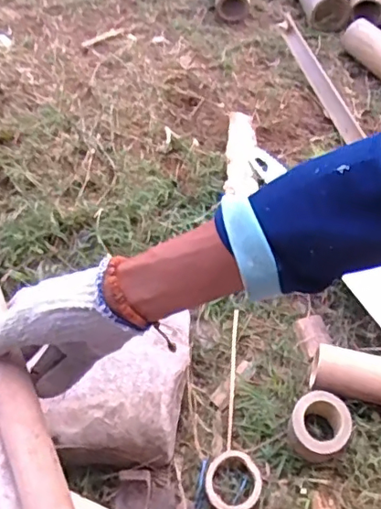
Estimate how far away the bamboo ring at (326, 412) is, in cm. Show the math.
Opposite edges: (320, 390), (320, 462)
Physical size ~ 8.3 cm
Size in the image = 462 - 390 = 72 px
Focal length ~ 550 px
Distance from the camera = focal length * physical size / size in the image = 550 * 8.3 / 72 = 63.4 cm
